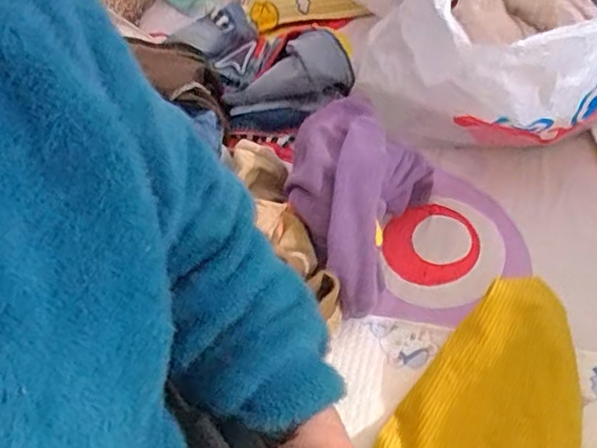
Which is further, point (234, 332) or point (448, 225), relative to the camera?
point (448, 225)

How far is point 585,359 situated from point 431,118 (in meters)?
0.31

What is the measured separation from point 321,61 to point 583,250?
365 mm

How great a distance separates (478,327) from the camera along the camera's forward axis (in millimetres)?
513

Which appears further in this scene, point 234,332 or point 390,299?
point 390,299

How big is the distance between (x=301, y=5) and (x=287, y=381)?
0.73 meters

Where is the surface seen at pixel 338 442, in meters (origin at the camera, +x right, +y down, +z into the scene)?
(0.025, 0.138, 0.383)

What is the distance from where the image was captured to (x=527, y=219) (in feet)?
2.24

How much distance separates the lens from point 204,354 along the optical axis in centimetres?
38.3

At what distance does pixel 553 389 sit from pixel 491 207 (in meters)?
0.26

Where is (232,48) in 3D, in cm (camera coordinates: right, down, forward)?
(-9.3, -24.9, 86.0)

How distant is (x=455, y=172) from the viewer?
739 millimetres

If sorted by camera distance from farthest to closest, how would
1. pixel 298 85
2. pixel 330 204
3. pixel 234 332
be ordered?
pixel 298 85 > pixel 330 204 > pixel 234 332

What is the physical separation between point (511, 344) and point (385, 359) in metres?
0.11

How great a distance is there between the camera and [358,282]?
1.826 feet

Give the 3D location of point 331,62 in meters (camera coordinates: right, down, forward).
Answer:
(0.040, -0.194, 0.727)

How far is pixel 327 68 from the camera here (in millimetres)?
729

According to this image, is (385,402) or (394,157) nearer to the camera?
(385,402)

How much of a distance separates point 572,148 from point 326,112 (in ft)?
1.03

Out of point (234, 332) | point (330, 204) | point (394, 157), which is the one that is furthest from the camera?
point (394, 157)

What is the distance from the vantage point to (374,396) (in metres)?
0.54

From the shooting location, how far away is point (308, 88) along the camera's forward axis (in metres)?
0.75

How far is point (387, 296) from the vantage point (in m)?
0.61
